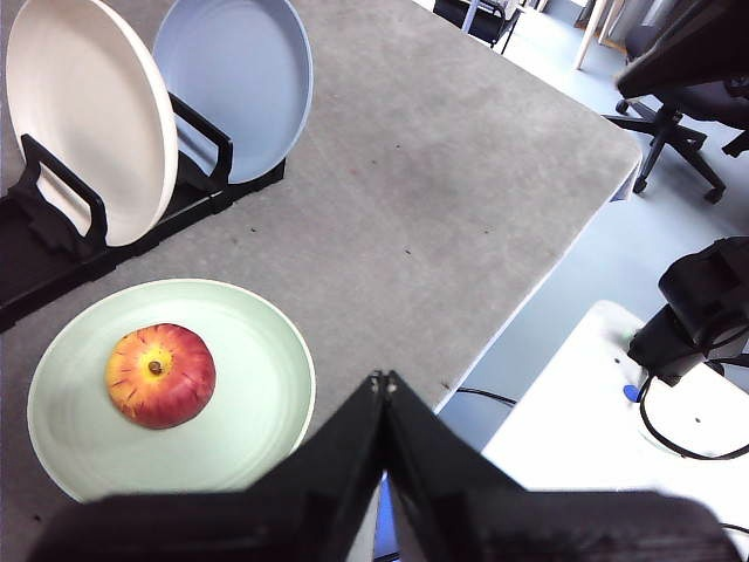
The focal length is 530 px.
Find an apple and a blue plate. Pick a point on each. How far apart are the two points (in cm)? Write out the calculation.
Apple: at (159, 365), depth ~ 39.0 cm
Blue plate: at (235, 57), depth ~ 54.8 cm
Difference in the image plane ~ 29.2 cm
Depth difference = 54.8 - 39.0 = 15.8 cm
Total distance = sqrt(difference in the image plane**2 + depth difference**2) = sqrt(29.2**2 + 15.8**2) = 33.2 cm
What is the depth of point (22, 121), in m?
0.48
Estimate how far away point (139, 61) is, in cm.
37.9
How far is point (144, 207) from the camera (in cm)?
44.4
